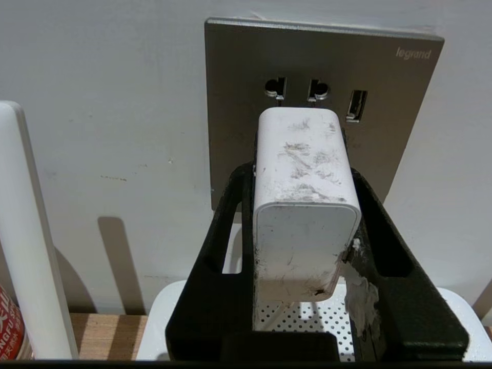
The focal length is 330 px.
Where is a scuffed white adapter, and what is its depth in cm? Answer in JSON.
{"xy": [302, 205], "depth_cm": 8.8}
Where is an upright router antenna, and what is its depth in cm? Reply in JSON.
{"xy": [16, 231], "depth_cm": 10.0}
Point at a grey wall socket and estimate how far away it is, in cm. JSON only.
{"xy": [236, 103], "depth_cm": 13.1}
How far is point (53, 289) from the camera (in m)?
0.11
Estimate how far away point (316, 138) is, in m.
0.10
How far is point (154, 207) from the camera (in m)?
0.17
